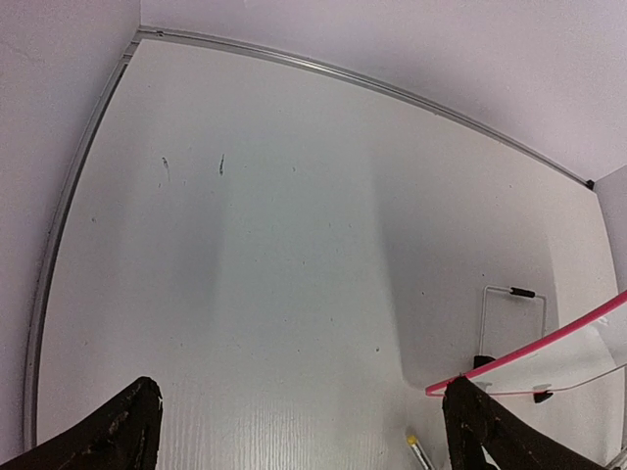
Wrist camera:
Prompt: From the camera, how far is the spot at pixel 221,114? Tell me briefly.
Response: Estimated at 15.0 inches.

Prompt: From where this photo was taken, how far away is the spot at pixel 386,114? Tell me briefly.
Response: Looks like 18.6 inches.

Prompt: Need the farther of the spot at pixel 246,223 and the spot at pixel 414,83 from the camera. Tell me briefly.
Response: the spot at pixel 414,83

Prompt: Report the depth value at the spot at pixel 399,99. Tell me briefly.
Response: Looks like 20.1 inches.

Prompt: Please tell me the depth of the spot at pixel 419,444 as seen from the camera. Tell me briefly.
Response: Approximately 12.4 inches.

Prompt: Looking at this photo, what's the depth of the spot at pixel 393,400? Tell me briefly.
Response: 12.9 inches or so.

